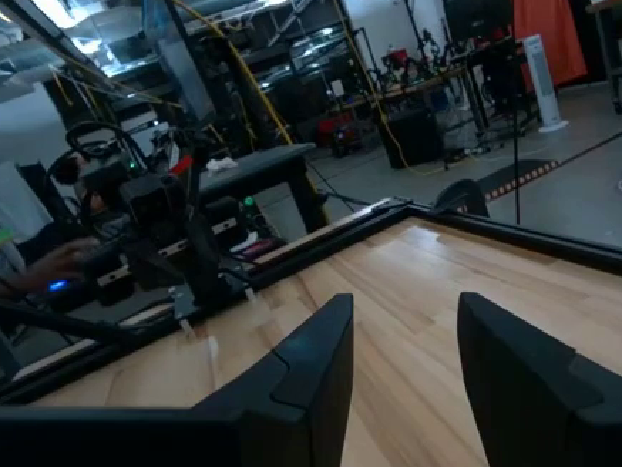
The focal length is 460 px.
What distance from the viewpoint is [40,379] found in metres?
0.718

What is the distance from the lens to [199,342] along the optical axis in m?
0.639

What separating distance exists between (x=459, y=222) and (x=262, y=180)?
2.236 ft

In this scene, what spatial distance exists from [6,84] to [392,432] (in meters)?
5.606

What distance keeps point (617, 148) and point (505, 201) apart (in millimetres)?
931

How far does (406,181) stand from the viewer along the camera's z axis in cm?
376.6

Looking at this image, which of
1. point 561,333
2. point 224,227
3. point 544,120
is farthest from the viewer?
point 544,120

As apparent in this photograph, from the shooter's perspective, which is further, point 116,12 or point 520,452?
point 116,12

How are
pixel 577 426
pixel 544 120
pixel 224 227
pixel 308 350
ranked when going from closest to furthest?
pixel 577 426 → pixel 308 350 → pixel 224 227 → pixel 544 120

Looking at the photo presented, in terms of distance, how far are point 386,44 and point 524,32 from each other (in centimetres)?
143.1

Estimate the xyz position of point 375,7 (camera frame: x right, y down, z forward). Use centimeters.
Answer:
(68.4, -237.9, 482.7)

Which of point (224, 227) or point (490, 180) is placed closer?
point (224, 227)

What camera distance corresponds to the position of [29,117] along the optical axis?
4891 mm

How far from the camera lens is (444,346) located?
412 millimetres

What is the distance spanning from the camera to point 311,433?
6.2 cm

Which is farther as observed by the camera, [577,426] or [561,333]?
[561,333]

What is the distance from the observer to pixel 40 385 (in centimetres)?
69.4

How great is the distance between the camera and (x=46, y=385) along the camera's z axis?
2.283ft

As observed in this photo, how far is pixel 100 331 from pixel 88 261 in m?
0.233

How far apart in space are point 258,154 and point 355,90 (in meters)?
3.853

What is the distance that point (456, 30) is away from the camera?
387.4 centimetres

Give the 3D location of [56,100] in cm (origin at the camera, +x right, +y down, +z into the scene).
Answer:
(-259.0, -136.4, 499.6)

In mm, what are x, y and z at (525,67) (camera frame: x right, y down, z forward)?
(1976, -1524, 4067)
